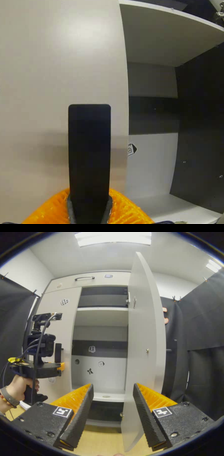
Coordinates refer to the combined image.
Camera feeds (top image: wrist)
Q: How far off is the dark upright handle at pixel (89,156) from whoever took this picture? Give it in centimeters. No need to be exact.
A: 10 cm
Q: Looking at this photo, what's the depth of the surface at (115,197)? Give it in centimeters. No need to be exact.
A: 11 cm
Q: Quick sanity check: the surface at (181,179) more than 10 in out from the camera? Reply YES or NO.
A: YES
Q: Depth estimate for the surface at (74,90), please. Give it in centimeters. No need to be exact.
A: 13 cm
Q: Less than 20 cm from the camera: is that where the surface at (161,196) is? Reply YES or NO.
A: NO
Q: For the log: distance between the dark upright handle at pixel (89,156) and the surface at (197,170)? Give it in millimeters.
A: 366 mm
